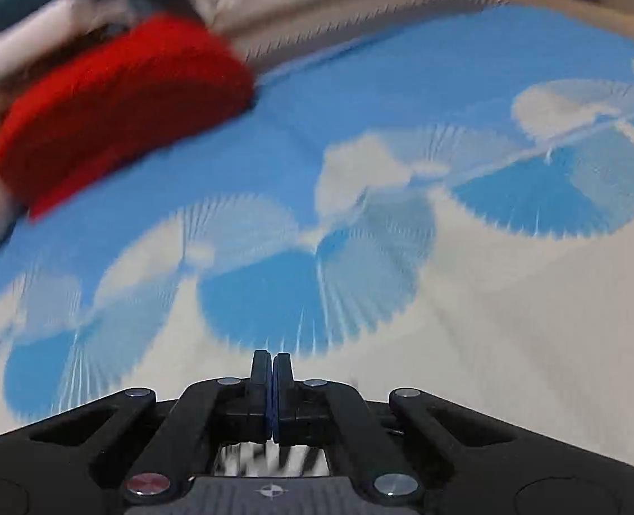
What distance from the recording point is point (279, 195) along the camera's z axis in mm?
522

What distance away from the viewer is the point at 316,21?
45.41 inches

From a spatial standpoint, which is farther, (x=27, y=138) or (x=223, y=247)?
(x=27, y=138)

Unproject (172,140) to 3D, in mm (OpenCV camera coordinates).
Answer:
(-287, -237, 788)

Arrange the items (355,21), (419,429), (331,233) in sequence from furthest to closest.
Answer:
(355,21) > (331,233) > (419,429)

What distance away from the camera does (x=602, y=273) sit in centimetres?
29.1

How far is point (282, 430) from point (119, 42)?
86.2 cm

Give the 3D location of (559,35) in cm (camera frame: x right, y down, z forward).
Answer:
(52.6, -46.5, 69.5)

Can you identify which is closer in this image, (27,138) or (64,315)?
(64,315)

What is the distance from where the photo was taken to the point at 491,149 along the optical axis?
0.465m

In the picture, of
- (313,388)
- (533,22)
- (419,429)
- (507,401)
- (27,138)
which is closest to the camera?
(419,429)

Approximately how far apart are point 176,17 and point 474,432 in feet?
3.294

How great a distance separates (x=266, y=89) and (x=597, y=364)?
838mm

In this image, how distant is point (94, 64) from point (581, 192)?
2.643ft

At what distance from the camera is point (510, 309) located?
0.298m

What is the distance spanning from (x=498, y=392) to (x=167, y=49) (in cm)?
74.6

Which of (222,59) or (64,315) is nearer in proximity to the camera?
(64,315)

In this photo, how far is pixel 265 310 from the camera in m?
0.379

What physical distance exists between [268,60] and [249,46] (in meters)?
0.153

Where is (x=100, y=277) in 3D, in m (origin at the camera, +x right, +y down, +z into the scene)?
(-0.287, 0.026, 0.509)

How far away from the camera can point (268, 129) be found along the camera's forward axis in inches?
27.55

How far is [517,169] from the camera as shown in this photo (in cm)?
42.1

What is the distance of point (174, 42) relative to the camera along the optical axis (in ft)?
2.289
